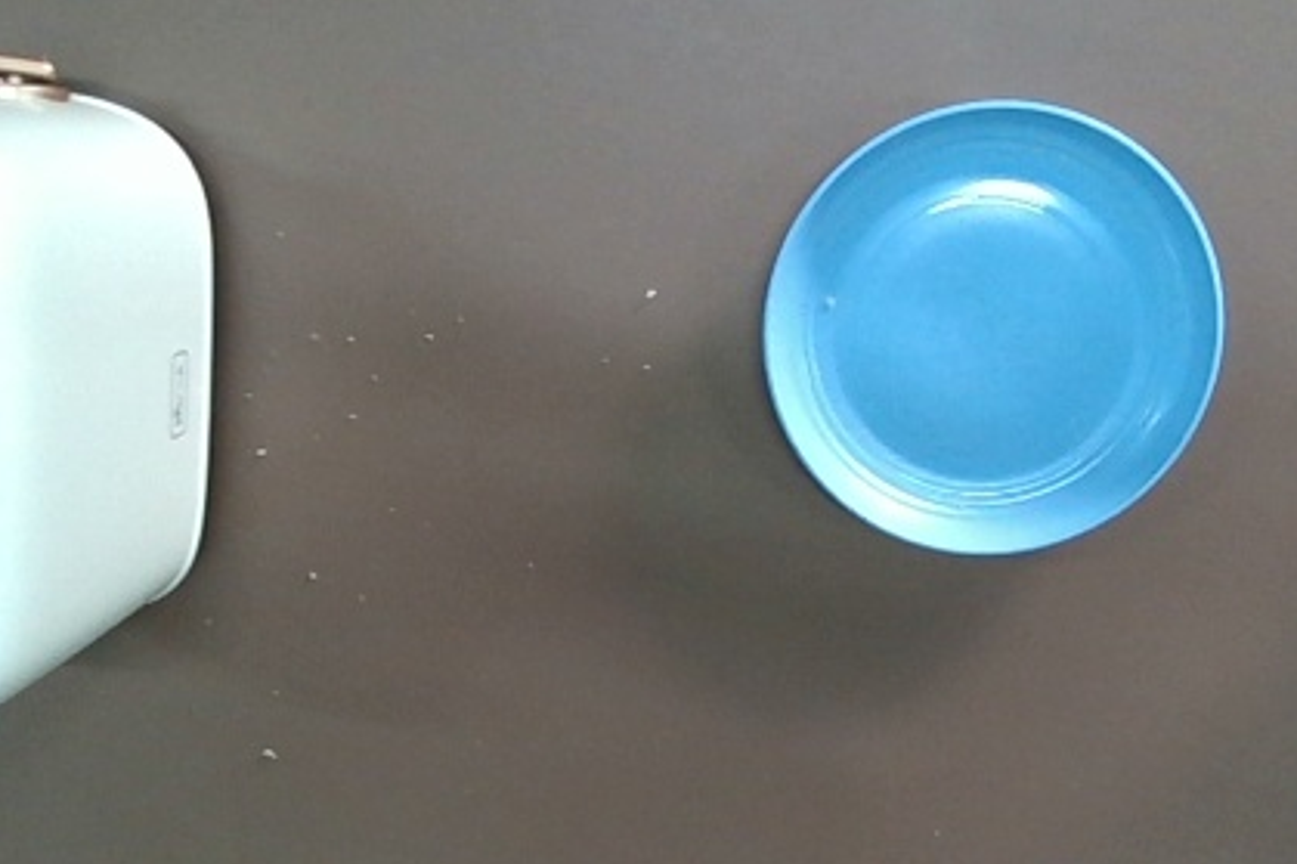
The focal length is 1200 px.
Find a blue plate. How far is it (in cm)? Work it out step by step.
Position in the image: (995, 305)
Edge pixels: (766, 328), (1221, 328)
Apparent size = 1221 − 766 = 455 px
Actual size ≈ 19.6 cm
Depth = focal length × actual size / apparent size = 1200 × 19.6 / 455 = 51.7 cm
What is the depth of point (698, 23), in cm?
51.3
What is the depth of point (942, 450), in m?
0.55
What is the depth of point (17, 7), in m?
0.52
